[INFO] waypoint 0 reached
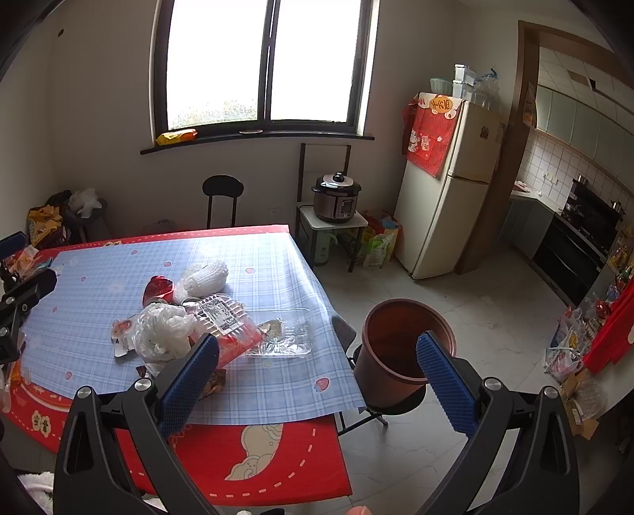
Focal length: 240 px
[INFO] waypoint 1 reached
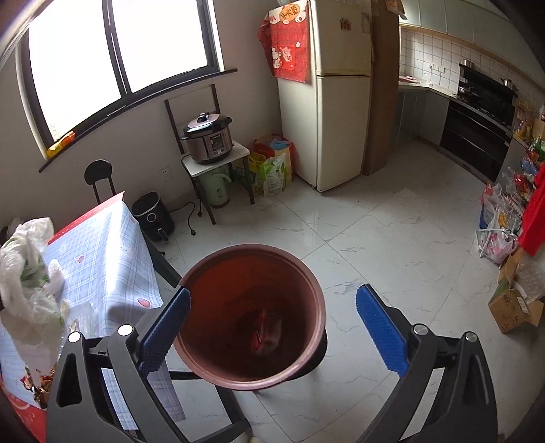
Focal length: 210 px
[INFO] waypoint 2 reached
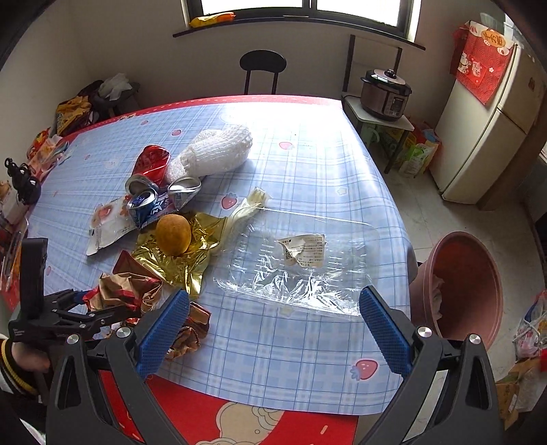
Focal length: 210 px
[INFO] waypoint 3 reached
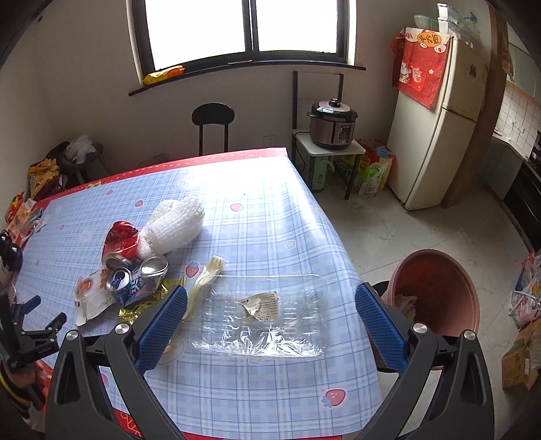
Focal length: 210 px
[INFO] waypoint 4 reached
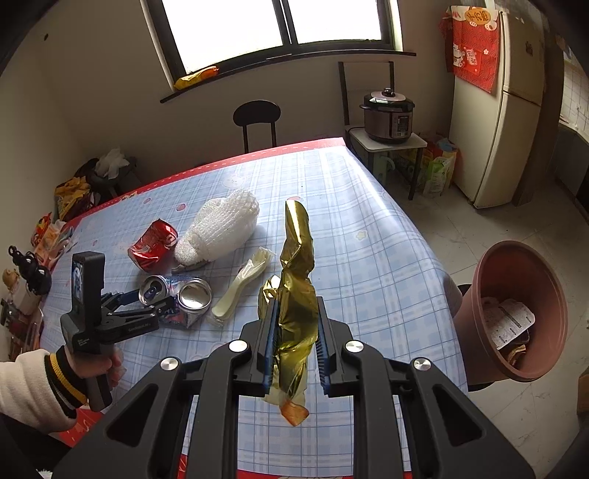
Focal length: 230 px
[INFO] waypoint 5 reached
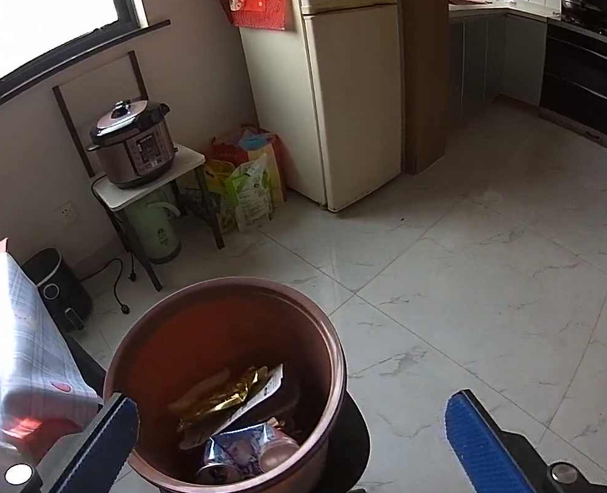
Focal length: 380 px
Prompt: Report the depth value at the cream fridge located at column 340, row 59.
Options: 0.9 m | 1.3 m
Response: 1.3 m

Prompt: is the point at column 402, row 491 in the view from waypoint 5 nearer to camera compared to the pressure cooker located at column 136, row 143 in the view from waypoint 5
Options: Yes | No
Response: Yes

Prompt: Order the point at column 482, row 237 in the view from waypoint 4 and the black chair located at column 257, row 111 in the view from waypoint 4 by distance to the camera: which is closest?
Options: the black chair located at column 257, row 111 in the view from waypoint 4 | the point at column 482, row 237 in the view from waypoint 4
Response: the black chair located at column 257, row 111 in the view from waypoint 4

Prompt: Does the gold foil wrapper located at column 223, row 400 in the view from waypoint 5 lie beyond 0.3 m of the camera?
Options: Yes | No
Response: Yes

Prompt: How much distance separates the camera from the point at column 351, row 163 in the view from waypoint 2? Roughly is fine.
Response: 0.3 m.

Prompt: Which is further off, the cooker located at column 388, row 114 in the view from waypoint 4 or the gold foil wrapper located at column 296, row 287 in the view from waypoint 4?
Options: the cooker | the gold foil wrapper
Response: the cooker

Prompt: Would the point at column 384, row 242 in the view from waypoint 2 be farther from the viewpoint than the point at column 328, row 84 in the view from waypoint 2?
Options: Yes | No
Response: No

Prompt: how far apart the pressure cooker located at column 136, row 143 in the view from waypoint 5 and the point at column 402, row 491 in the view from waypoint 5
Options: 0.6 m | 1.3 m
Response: 1.3 m

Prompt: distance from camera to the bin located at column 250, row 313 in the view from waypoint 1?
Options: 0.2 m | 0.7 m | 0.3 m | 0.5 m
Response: 0.5 m

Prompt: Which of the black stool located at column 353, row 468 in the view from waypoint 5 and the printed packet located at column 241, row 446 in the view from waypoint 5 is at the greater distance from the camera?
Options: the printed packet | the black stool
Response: the black stool

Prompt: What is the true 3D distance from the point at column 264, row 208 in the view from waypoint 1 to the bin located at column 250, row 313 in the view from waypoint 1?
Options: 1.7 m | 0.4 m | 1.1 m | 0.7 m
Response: 1.1 m

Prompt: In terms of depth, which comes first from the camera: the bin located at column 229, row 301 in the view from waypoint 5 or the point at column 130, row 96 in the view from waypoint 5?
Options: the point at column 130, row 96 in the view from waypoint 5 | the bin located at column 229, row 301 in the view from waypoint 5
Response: the bin located at column 229, row 301 in the view from waypoint 5

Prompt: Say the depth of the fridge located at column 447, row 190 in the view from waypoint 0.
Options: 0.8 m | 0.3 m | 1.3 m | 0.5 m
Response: 1.3 m

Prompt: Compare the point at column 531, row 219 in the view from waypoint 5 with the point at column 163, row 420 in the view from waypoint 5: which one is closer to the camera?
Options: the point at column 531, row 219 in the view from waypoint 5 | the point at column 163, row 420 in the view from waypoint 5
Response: the point at column 163, row 420 in the view from waypoint 5

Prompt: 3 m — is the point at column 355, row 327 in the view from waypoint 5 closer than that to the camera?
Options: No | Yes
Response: Yes

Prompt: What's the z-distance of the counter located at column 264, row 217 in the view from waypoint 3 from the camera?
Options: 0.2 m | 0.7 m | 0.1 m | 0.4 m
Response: 0.4 m

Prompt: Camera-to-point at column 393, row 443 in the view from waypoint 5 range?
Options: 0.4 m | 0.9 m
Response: 0.9 m

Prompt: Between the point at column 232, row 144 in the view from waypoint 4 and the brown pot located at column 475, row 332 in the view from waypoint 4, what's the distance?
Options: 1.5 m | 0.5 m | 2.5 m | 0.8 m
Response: 1.5 m

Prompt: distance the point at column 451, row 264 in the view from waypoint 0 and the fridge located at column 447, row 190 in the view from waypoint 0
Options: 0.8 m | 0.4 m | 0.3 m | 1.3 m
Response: 0.8 m

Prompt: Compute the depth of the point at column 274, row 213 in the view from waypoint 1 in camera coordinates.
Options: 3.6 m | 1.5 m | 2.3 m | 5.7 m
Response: 1.5 m

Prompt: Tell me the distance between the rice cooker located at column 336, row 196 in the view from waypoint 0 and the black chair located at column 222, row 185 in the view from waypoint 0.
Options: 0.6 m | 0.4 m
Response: 0.6 m

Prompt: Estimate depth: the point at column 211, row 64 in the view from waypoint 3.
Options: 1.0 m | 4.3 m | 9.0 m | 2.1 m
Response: 1.0 m

